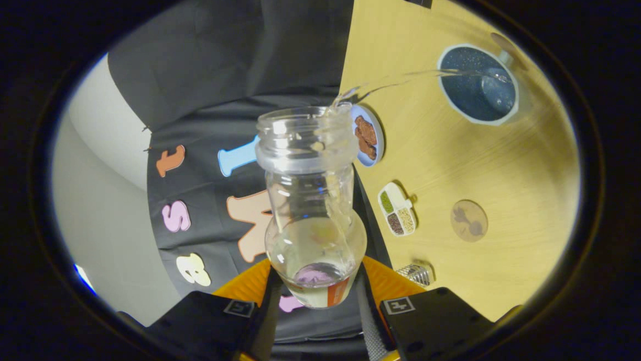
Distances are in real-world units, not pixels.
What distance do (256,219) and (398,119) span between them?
0.728 meters

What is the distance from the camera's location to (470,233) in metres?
0.208

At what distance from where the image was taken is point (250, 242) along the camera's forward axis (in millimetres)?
746

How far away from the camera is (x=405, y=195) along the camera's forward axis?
1.347ft

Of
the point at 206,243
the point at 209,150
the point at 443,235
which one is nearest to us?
the point at 443,235

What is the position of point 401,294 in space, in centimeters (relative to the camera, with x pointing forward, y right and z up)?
(7.4, 4.6, -7.3)

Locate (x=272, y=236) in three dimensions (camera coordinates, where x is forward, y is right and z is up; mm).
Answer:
(95, -27, -36)

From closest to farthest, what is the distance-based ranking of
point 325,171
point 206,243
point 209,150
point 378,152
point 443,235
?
point 325,171
point 443,235
point 378,152
point 206,243
point 209,150

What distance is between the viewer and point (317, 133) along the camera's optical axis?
0.067m

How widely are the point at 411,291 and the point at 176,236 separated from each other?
3.835 ft

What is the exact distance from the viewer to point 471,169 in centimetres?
19.5

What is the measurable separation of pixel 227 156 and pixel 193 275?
2.694ft

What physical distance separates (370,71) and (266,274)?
50.2 cm

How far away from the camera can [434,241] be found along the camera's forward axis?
31.7cm

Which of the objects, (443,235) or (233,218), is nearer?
(443,235)

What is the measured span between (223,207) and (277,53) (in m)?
0.985

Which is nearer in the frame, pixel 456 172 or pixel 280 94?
pixel 456 172

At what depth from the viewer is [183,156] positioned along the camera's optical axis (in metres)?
0.930

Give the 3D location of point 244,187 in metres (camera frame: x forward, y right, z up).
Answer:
(0.837, -0.376, -0.038)

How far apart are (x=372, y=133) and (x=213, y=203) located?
828 millimetres

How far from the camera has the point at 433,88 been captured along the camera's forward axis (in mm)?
211

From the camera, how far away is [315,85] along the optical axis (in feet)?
3.438

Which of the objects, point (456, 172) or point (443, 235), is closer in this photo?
point (456, 172)
